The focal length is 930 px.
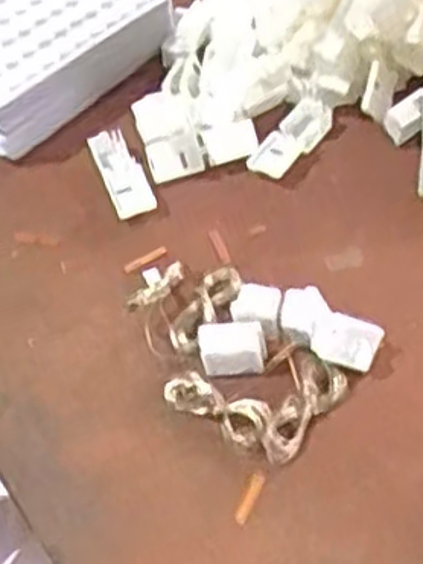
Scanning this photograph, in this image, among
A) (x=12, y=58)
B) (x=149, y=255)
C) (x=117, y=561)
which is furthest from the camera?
(x=12, y=58)

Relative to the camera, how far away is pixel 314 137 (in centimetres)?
49.3

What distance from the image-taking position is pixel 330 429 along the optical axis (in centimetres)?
37.4

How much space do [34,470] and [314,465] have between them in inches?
4.51

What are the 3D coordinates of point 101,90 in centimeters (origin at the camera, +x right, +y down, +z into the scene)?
(-6.0, -10.4, 51.8)

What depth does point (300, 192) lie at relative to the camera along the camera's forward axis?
0.468m

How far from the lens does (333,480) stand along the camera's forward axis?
0.359 metres

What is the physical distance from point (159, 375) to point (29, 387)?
2.23 inches

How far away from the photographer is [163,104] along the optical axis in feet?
1.568

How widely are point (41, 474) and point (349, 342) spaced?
137 mm

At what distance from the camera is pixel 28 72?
0.486 meters

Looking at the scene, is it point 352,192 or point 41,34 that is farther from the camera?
point 41,34

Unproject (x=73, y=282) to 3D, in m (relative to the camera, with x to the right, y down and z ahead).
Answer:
(-0.064, 0.001, 0.437)

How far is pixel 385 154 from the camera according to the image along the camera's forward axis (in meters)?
0.483

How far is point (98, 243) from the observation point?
454 millimetres

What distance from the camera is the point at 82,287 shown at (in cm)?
43.5

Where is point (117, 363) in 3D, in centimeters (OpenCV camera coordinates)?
(-4.1, 3.6, 40.8)

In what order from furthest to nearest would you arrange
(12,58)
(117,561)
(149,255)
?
(12,58)
(149,255)
(117,561)

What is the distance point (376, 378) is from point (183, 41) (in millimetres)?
236

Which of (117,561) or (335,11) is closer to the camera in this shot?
(117,561)

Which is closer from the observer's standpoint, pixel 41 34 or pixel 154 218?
pixel 154 218

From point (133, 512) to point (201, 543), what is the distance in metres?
0.032

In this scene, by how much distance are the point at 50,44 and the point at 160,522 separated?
273 millimetres
